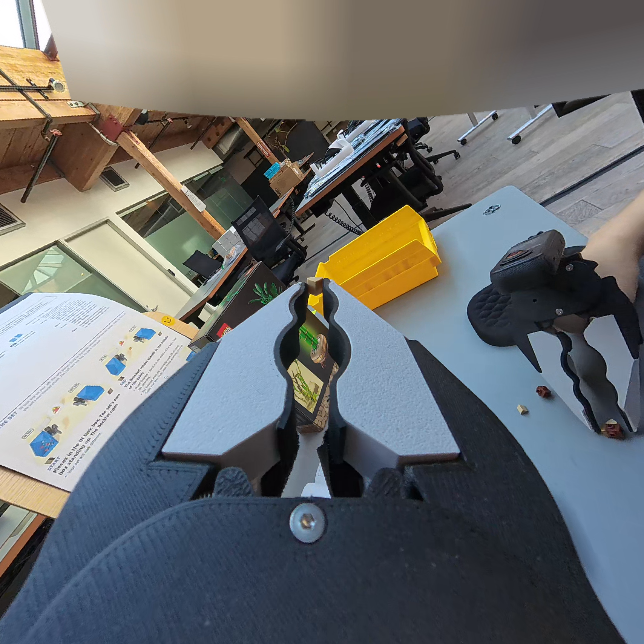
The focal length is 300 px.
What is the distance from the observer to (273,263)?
284.2cm

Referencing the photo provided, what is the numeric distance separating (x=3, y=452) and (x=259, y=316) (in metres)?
0.46

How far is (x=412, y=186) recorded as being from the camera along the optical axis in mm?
2023

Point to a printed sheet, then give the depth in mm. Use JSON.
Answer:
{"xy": [53, 372], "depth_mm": 435}

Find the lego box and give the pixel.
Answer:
(245, 310)

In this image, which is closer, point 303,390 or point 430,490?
point 430,490

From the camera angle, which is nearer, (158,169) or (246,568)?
(246,568)

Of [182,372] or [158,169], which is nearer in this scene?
[182,372]

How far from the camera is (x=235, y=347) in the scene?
3.69 inches

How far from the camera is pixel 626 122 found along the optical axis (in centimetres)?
172.2

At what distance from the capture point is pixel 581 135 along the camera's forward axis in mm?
1910

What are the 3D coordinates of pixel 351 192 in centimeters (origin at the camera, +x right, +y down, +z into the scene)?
(17.1, -78.9, 181.2)

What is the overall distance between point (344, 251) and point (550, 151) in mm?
2138

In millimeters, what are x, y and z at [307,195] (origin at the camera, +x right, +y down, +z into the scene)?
(-106, -828, 1941)

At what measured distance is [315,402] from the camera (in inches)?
21.36

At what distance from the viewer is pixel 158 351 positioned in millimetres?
537

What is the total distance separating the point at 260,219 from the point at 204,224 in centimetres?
270.0

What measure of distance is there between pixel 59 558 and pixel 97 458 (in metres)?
0.02

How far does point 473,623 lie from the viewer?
42 mm
